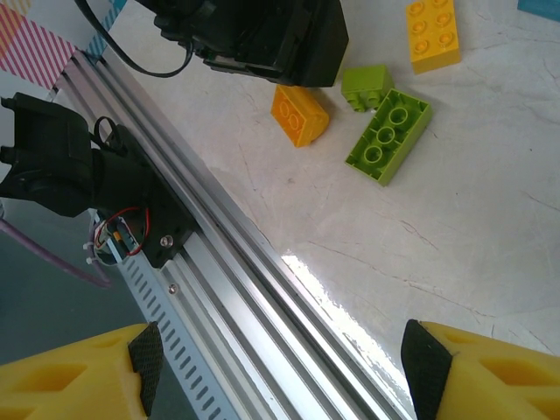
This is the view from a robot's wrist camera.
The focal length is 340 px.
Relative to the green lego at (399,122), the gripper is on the left.
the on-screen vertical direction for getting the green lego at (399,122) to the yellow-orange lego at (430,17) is up
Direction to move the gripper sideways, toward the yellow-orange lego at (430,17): right.
